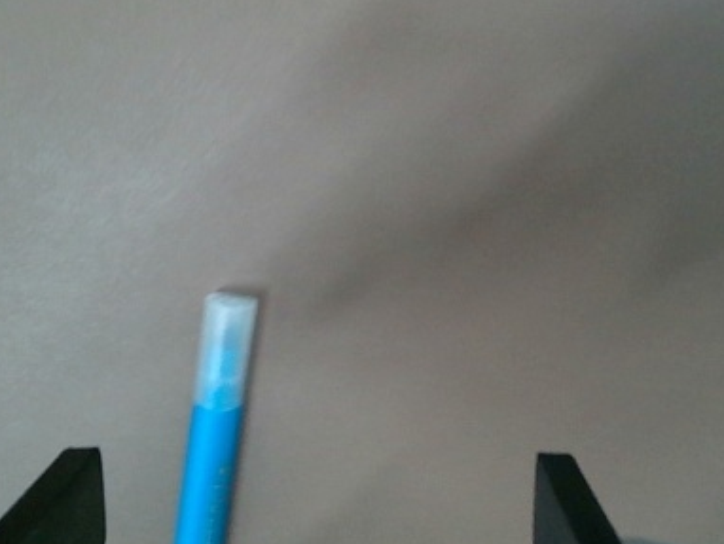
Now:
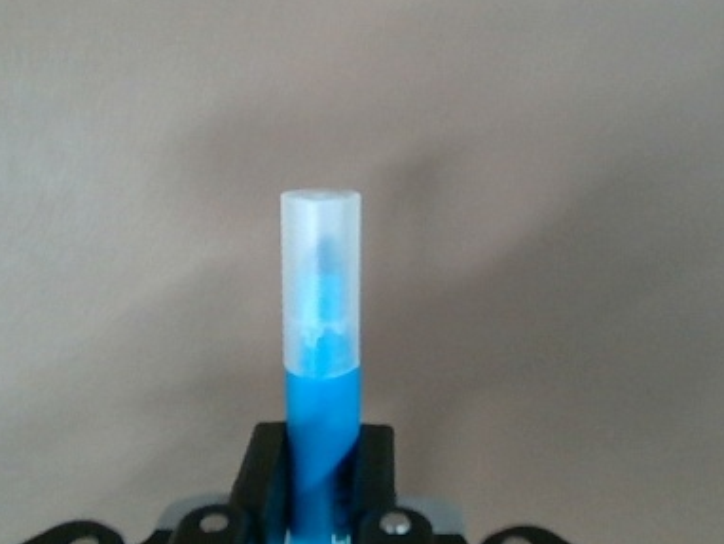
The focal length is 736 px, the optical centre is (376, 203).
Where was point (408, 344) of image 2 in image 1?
[360, 246]
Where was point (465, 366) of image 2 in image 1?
[415, 255]
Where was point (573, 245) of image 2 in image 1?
[487, 128]
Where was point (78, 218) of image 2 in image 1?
[64, 203]
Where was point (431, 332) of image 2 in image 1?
[377, 232]
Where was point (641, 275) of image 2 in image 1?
[558, 141]
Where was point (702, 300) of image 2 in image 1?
[622, 150]
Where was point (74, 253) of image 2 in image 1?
[69, 231]
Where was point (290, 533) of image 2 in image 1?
moved
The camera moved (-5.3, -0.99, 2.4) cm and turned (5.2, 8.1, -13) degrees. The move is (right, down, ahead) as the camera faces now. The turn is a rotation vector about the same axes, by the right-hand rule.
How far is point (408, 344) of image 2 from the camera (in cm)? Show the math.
In image 1: (360, 246)
Lens distortion: small
Without the rotation = (360, 246) rotated by (-5.2, -8.1, 13) degrees = (238, 297)
Disparity in x = 238 - 408 = -170 px
Pixels from centre = 238 - 376 = -138 px
Depth = (focal length · move right - pixels from centre · move ahead) / disparity = (736 · (-5.3) - (-138) · 2.4) / (-170) = (-3900.8 - (-331.2)) / (-170) = -3569.6 / (-170) = 21.0 cm
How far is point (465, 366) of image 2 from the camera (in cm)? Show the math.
In image 1: (415, 255)
Lens distortion: small
Without the rotation = (415, 255) rotated by (-5.2, -8.1, 13) degrees = (291, 318)
Disparity in x = 291 - 465 = -174 px
Pixels from centre = 291 - 376 = -85 px
Depth = (focal length · move right - pixels from centre · move ahead) / disparity = (736 · (-5.3) - (-85) · 2.4) / (-174) = (-3900.8 - (-204)) / (-174) = -3696.8 / (-174) = 21.2 cm
